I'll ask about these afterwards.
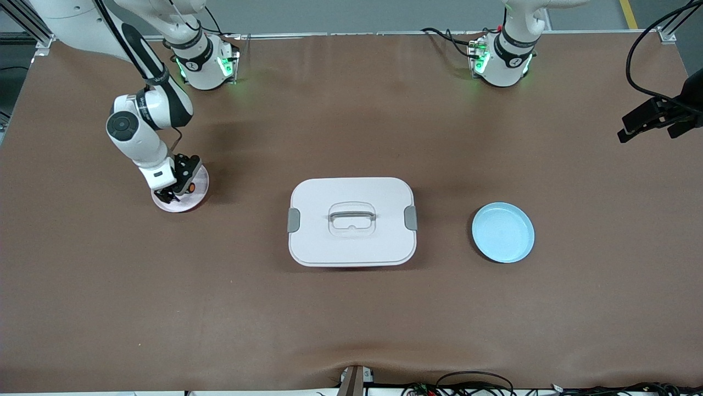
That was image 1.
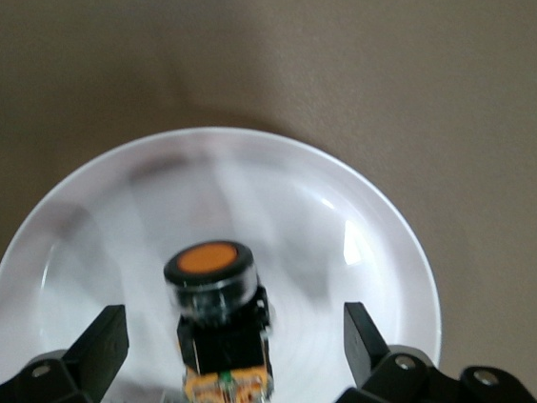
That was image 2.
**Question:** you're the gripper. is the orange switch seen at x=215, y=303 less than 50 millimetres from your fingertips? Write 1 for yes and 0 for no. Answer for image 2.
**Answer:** 1

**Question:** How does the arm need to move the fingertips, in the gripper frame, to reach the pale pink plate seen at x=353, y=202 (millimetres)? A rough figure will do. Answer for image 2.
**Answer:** Estimate: 49 millimetres to the right, 50 millimetres up and 8 millimetres back.

